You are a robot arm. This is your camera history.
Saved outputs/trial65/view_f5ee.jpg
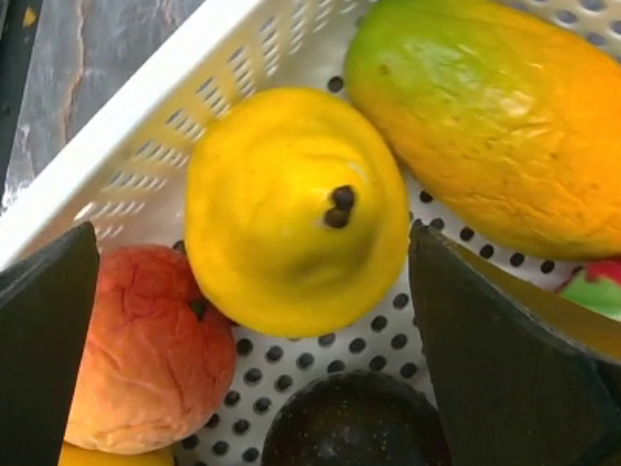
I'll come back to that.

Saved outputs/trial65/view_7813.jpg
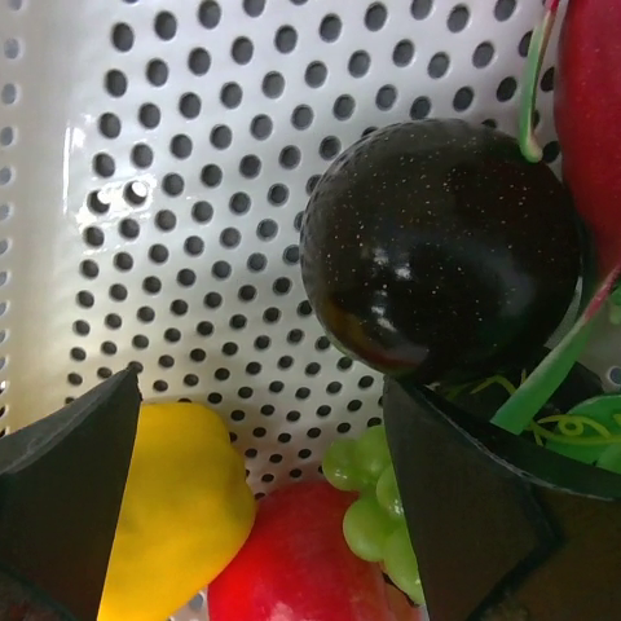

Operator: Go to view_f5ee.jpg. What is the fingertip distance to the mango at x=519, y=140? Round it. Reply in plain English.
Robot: Close to 8 centimeters.
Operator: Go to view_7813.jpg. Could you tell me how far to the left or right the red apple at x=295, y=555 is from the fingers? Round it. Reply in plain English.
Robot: 1 centimeter right, approximately.
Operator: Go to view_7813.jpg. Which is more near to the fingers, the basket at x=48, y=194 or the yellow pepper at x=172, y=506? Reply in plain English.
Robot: the yellow pepper
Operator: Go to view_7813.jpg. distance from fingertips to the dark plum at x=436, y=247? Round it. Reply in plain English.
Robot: About 7 centimeters from the dark plum at x=436, y=247.
